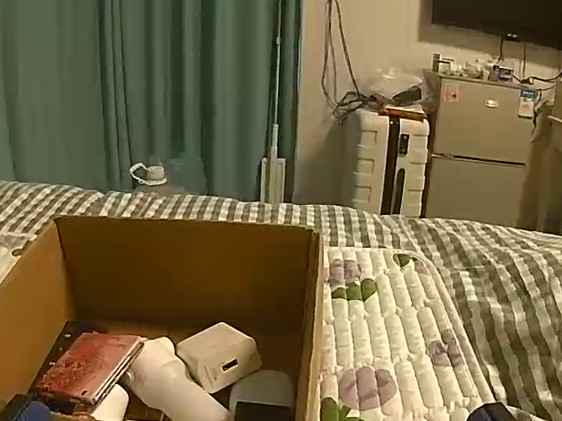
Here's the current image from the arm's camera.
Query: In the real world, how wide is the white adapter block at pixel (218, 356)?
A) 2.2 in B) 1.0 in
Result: A
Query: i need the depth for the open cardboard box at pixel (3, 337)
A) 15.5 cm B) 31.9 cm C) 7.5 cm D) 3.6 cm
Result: B
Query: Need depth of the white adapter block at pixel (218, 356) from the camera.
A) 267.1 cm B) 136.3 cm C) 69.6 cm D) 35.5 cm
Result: D
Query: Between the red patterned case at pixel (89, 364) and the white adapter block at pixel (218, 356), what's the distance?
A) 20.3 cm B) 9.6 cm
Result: B
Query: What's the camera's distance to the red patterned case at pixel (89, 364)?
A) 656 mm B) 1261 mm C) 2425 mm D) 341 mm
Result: D
